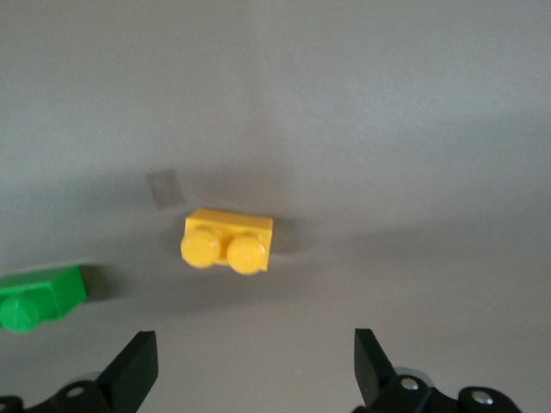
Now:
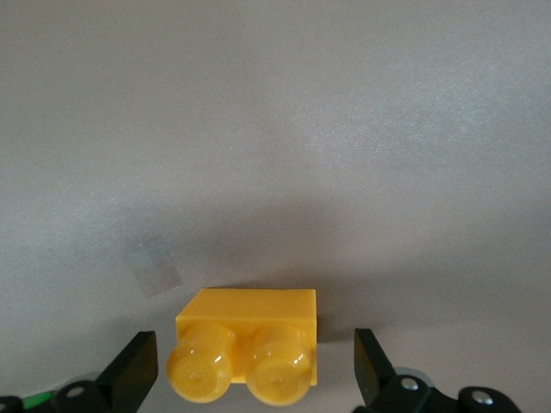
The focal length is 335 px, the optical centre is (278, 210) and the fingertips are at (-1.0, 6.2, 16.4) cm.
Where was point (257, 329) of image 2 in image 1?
[235, 232]
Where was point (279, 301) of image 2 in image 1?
[249, 220]
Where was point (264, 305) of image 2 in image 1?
[240, 221]
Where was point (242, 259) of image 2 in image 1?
[228, 192]
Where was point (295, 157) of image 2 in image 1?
[273, 130]
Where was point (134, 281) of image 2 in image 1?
[151, 196]
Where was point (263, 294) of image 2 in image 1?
[239, 216]
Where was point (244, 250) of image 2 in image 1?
[230, 187]
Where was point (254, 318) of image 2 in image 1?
[234, 226]
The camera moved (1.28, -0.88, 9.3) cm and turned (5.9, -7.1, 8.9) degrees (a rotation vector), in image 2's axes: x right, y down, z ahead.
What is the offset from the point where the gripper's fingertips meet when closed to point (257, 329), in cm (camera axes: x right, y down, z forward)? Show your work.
Match in image 1: (235, 232)
Lens distortion: small
Without the rotation = (235, 232) rotated by (-5.9, 7.1, -8.9) degrees = (283, 270)
Disparity in y = 270 - 329 = -59 px
Pixels from centre = 270 - 210 = 60 px
Depth = (focal length · move down - pixels from centre · move ahead) / disparity = (335 · (-0.88) - 60 · 9.3) / (-59) = (-294.8 - 558) / (-59) = -852.8 / (-59) = 14.5 cm
Right of the camera = (x - centre x) · depth / focal length = (257 - 278) · 14.5 / 335 = -0.9 cm
Down from the camera = (y - centre y) · depth / focal length = (329 - 210) · 14.5 / 335 = 5.2 cm
Offset = (right, down, depth) - fingertips = (-0.9, 5.2, 14.5) - (-1.0, 6.2, 16.4) = (0.1, -1.0, -1.9) cm
Would the fingertips close on that exact spot? maybe
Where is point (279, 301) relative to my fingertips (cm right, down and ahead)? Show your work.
Match in image 1: (249, 220)
Lens distortion: small
Without the rotation = (249, 220) rotated by (-5.9, 7.1, -8.9) degrees = (295, 256)
Disparity in y = 256 - 301 = -45 px
Pixels from centre = 256 - 210 = 46 px
Depth = (focal length · move down - pixels from centre · move ahead) / disparity = (335 · (-0.88) - 46 · 9.3) / (-45) = (-294.8 - 427.8) / (-45) = -722.6 / (-45) = 16.1 cm
Right of the camera = (x - centre x) · depth / focal length = (279 - 278) · 16.1 / 335 = 0.0 cm
Down from the camera = (y - centre y) · depth / focal length = (301 - 210) · 16.1 / 335 = 4.4 cm
Offset = (right, down, depth) - fingertips = (0.0, 4.4, 16.1) - (-1.0, 6.2, 16.4) = (1.0, -1.8, -0.3) cm
Would the fingertips close on that exact spot? no
